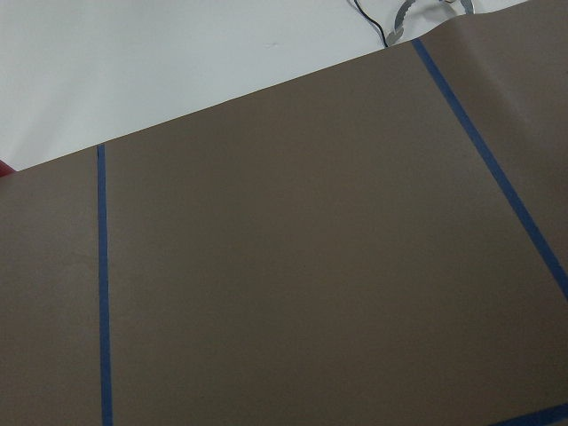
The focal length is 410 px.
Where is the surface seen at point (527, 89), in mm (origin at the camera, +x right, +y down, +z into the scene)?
(251, -130, 425)

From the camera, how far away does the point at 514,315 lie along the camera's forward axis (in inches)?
13.07

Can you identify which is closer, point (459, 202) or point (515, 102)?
point (459, 202)

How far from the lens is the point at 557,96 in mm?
414

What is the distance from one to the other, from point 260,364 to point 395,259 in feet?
0.493

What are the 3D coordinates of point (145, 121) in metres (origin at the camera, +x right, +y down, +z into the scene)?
(-0.223, -0.152, 0.664)

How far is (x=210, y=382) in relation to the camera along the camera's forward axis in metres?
0.356

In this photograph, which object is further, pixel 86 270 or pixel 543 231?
pixel 86 270

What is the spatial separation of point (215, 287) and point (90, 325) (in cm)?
13.0

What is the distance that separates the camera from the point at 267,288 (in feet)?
1.259

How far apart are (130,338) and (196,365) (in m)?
0.074

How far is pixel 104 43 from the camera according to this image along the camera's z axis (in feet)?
2.562

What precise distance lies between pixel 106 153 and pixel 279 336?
31.3 centimetres

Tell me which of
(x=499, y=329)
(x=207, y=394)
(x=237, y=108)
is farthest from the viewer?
(x=237, y=108)

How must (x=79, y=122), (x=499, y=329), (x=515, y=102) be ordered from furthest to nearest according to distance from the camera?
(x=79, y=122)
(x=515, y=102)
(x=499, y=329)

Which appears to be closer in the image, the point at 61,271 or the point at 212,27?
the point at 61,271

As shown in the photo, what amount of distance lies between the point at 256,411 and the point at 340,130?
0.949 ft

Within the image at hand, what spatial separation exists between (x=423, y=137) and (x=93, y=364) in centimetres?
39.1

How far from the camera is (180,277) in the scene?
0.407 metres

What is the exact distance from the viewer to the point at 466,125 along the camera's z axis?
0.420 m

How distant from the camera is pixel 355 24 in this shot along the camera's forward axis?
2.198 ft

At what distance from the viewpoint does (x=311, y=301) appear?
370 mm

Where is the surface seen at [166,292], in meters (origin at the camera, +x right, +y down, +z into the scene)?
(-0.115, 0.075, 0.403)
